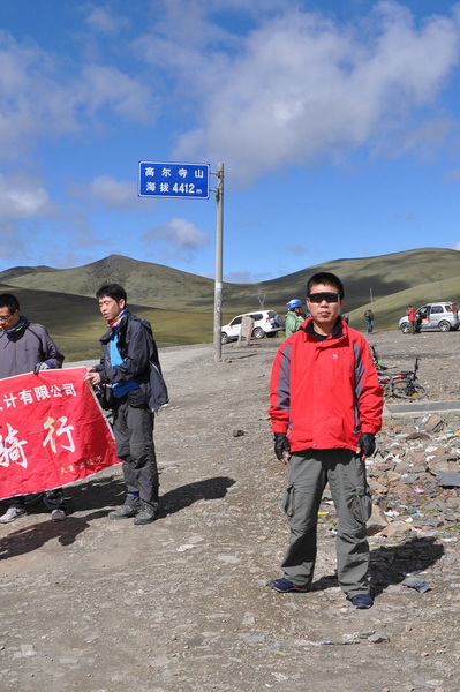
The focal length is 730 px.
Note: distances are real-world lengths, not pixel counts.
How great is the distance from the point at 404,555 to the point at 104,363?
306 cm

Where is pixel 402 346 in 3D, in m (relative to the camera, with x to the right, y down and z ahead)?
(6.16, 0.02, 26.09)

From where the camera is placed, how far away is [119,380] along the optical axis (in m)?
6.43

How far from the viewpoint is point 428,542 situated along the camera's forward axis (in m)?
5.91

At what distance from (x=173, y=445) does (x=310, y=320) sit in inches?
241

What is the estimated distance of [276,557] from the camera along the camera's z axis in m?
5.61

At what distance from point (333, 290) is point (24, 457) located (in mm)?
3489

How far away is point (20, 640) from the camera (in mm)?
4309

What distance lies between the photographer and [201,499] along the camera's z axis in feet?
24.3

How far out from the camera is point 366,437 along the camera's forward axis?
4.57 m

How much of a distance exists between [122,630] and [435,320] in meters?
36.6

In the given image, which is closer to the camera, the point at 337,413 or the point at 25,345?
the point at 337,413

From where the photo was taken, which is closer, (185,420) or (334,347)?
(334,347)

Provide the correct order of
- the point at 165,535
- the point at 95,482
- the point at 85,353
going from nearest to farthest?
the point at 165,535 → the point at 95,482 → the point at 85,353

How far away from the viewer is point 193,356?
26.5 meters

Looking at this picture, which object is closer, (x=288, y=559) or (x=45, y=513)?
(x=288, y=559)

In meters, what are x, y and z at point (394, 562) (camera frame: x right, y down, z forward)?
(1.25, 1.63, 5.54)

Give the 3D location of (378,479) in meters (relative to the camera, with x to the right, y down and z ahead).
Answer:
(1.61, 1.44, 7.92)

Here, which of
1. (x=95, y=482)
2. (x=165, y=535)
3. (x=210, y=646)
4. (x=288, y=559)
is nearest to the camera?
(x=210, y=646)

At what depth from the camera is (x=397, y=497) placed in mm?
7285

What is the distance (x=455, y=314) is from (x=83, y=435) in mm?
34734

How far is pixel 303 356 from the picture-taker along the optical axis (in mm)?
4738

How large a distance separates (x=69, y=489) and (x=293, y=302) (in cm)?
676
